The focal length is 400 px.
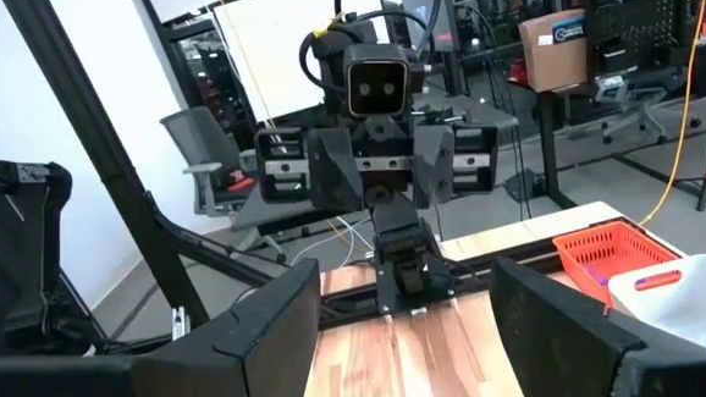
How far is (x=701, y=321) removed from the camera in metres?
0.444

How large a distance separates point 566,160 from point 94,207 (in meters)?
3.463

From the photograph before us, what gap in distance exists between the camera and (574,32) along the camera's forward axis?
76.43 inches

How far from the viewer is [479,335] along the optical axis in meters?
0.540

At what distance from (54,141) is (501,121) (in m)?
2.613

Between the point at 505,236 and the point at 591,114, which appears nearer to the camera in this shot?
the point at 505,236

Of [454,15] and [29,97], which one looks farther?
[29,97]

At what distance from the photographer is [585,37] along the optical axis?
1934 mm

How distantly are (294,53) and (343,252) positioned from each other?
4.887 ft

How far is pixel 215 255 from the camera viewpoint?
0.614 metres

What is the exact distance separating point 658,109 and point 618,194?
1.360 m

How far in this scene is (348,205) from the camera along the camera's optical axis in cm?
24.6

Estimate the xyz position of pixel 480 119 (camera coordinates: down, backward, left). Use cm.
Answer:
(-20.5, -100.8, -33.2)

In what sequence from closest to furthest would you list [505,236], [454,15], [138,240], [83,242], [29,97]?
[138,240] → [505,236] → [454,15] → [29,97] → [83,242]

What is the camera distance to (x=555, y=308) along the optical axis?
7.2cm

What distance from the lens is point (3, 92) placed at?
2226 millimetres

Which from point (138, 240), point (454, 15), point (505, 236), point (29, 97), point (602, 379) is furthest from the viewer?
point (29, 97)

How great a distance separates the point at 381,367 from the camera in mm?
540

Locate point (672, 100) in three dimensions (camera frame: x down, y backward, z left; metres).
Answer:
(-0.796, -3.059, -2.602)

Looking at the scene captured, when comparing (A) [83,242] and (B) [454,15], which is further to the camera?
(A) [83,242]

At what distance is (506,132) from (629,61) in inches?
58.00

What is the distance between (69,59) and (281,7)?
8.702 ft

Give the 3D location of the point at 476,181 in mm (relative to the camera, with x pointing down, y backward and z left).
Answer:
(-14, -311, -99)
